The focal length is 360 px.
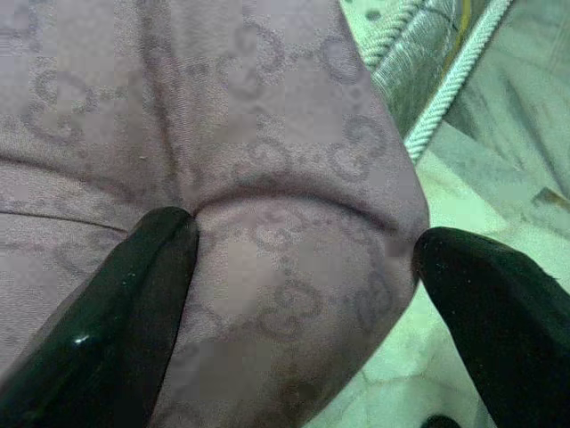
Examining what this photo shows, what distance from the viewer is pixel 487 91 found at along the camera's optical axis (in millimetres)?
757

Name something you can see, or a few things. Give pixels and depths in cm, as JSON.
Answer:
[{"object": "fabric", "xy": [285, 178], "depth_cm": 9.4}]

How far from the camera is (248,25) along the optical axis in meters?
0.091

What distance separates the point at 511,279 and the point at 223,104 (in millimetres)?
76

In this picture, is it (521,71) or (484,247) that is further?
(521,71)

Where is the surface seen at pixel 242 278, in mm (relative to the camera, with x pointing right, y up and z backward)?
(-10, -16, -86)

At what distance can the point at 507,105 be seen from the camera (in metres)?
0.749

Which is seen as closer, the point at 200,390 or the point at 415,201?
the point at 200,390

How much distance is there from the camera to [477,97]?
2.448ft

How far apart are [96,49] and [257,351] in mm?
83

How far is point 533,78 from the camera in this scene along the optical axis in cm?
78.7

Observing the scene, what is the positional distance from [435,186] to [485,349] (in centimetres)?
61.4

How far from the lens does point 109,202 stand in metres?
0.097

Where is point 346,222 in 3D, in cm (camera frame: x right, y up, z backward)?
(1.6, -0.3, -9.6)

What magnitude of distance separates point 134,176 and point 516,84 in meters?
0.905

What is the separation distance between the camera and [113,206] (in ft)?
0.321

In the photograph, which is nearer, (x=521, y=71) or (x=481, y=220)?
(x=481, y=220)

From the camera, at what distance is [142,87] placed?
0.094 metres
